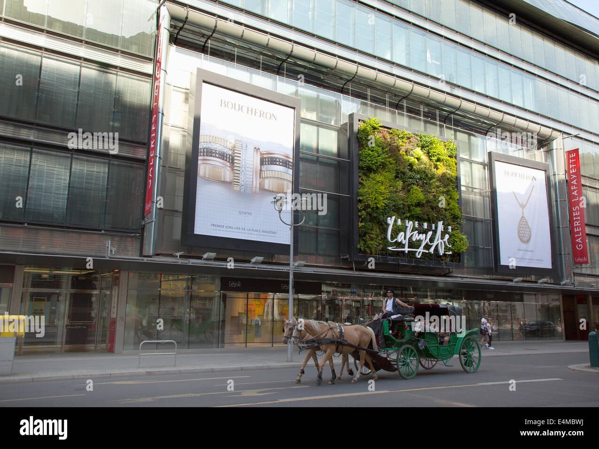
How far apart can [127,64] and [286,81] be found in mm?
9534

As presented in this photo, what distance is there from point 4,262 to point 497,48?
1496 inches

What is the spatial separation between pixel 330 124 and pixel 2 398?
78.6 feet

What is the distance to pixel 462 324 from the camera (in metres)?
14.3

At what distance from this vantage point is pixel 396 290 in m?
32.0

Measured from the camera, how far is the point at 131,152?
23240mm

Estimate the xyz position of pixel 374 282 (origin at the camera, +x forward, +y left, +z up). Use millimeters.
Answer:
(29511, -4637, -3600)

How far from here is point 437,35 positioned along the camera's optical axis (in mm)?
35547

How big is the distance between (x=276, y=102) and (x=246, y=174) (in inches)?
192

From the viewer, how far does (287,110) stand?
27.2 m

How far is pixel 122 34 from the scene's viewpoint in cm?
2368

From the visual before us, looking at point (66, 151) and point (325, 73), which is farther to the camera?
point (325, 73)

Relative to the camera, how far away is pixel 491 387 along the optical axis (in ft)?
37.0

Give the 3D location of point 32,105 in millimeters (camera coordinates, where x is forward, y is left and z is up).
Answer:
(21320, 11920, 5321)

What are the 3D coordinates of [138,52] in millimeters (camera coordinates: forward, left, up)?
(23896, 8052, 8631)

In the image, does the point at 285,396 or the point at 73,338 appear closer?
the point at 285,396

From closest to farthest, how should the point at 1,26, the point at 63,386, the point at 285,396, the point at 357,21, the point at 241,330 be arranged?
1. the point at 285,396
2. the point at 63,386
3. the point at 1,26
4. the point at 241,330
5. the point at 357,21

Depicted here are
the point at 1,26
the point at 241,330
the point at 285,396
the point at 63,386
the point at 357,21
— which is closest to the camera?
the point at 285,396

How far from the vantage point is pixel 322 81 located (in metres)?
30.5

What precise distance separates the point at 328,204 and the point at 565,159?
24.3 m

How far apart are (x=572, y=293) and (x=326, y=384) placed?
36.0 meters

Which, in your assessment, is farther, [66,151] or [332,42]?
[332,42]

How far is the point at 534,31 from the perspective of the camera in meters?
42.2
